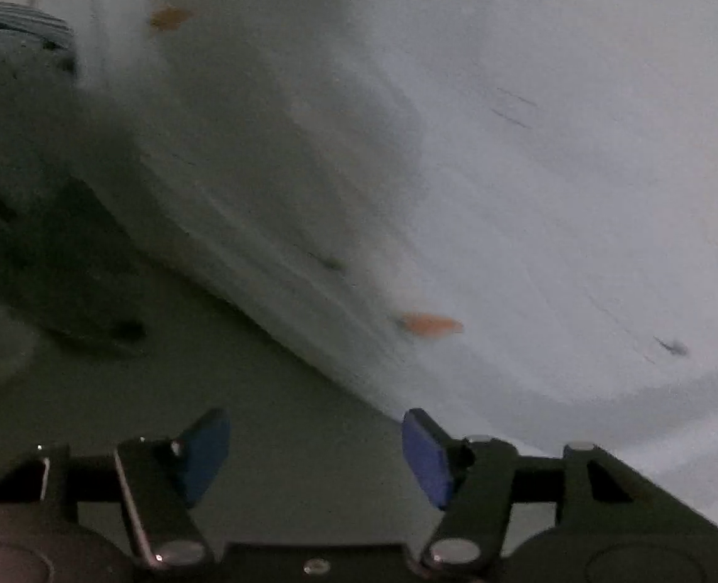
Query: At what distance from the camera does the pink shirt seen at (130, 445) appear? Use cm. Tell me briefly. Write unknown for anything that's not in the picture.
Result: unknown
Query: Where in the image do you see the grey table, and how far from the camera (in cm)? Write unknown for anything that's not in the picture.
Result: (299, 388), 54.5 cm
